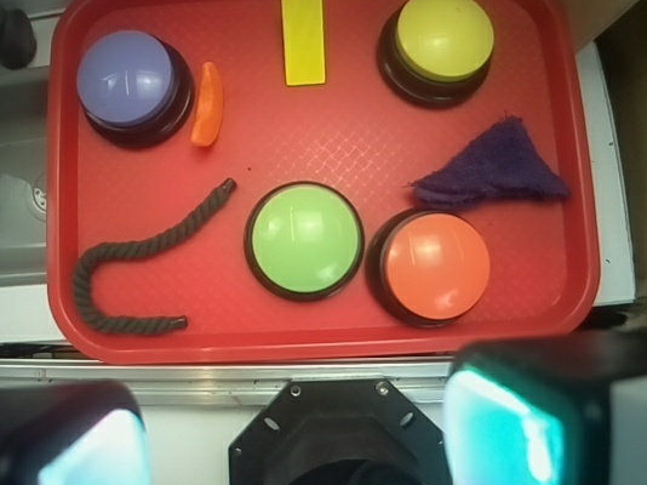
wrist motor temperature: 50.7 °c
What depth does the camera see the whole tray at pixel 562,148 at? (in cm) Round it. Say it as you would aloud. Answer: Thirty-two centimetres
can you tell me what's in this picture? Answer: a red tray seen from above holds four round coloured buttons, a dark piece of rope, a purple cloth, a yellow block and a small orange object, with parts of a gripper at the bottom edge.
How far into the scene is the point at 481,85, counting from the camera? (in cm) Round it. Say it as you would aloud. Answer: Thirty-two centimetres
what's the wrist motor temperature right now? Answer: 50.7 °c
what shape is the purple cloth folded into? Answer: it's roughly a triangle.
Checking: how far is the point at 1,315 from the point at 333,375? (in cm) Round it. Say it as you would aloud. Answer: Twenty-six centimetres
